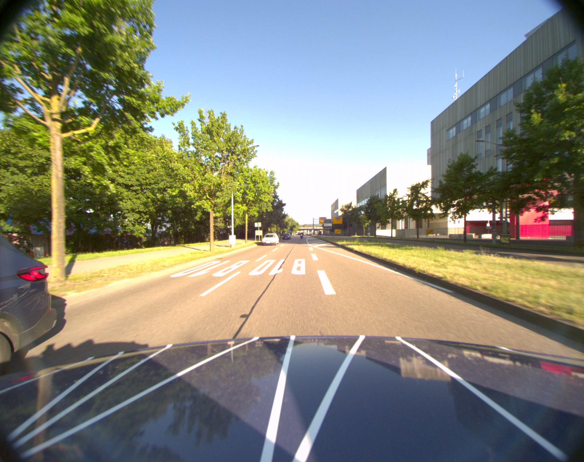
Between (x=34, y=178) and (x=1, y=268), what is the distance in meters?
18.8

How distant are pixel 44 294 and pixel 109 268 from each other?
29.2ft

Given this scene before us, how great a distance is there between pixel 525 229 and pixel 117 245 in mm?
61766

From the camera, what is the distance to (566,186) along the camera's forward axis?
13.8 metres

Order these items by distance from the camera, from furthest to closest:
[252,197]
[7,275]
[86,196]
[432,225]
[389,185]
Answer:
[432,225] > [389,185] > [252,197] > [86,196] > [7,275]

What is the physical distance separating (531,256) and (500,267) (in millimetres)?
10026

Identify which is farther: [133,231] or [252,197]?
[252,197]

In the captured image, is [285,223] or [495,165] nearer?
[495,165]

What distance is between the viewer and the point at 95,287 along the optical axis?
6.07 meters

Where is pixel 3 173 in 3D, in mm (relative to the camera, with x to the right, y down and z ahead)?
(-18457, -3819, 13061)

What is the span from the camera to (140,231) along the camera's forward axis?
63.9 ft

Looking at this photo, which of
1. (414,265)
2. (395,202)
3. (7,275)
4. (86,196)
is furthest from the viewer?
(395,202)

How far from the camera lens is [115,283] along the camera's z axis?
21.3 feet

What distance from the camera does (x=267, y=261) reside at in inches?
460

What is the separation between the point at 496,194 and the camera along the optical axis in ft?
62.0

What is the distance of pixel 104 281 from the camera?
7.01 m

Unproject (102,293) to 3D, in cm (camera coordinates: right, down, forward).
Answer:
(-530, 167, 571)

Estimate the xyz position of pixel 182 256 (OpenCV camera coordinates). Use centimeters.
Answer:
(-732, 155, 1358)

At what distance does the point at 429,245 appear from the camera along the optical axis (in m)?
24.0

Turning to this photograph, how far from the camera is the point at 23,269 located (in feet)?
8.22

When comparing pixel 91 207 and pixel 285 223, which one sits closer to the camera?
pixel 91 207

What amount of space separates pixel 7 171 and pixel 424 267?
25.3 m

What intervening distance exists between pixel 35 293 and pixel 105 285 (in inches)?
186
